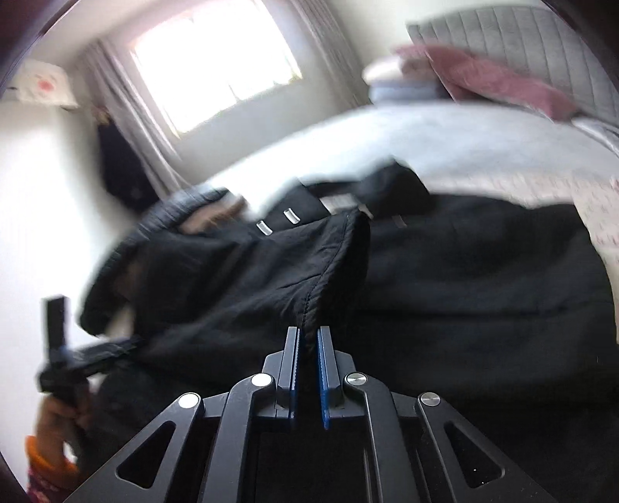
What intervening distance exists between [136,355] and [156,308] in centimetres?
6.7

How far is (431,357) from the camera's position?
0.427 ft

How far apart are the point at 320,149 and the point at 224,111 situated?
1.618 meters

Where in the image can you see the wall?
(48, 174)

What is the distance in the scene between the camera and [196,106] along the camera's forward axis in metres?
1.652

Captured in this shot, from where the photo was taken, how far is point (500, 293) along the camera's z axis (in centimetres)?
13.7

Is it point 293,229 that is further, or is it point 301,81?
point 301,81

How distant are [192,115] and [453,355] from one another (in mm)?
2461

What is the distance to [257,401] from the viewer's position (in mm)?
72

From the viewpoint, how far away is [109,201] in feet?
4.591

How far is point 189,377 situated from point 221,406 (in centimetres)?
14.5

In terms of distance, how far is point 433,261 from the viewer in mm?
191

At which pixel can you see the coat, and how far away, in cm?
(317, 286), 16.3 cm

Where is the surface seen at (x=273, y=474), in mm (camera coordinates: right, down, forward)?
(-23, 131, 112)

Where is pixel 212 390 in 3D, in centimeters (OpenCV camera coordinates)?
(-8.0, 9.7, 16.9)

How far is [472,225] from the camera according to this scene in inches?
7.52

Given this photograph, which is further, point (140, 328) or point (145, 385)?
point (140, 328)

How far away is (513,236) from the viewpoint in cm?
15.9

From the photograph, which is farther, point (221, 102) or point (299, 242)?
point (221, 102)
